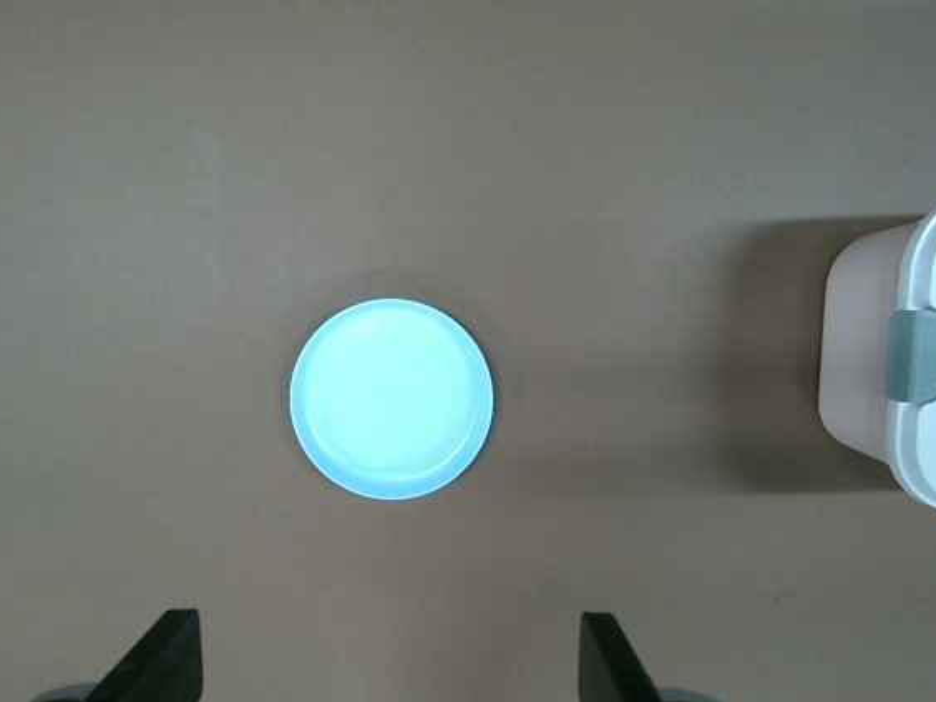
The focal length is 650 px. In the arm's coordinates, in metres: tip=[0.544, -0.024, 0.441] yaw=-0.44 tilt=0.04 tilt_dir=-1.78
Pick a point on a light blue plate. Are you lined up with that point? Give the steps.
Light blue plate: at (394, 397)
Going straight down, the gripper lands at: (415, 413)
Offset right in the image ≈ -0.021 m
Offset up in the image ≈ 0.016 m
Image right, in the arm's axes = (cos(yaw), sin(yaw)) = (cos(-0.44), sin(-0.44)) = (0.905, -0.426)
Image up, in the arm's axes = (-sin(yaw), cos(yaw)) = (0.426, 0.905)
Move = offset right × image right + offset up × image up = -0.021 × (0.905, -0.426) + 0.016 × (0.426, 0.905) = (-0.012, 0.023) m
New position = tip + move = (0.544, -0.024) + (-0.012, 0.023) = (0.532, -0.001) m
Length of the move = √((-0.012)² + 0.023²) = 0.026 m
Lined up (within 0.02 m)? 0.026 ≥ 0.02, so no
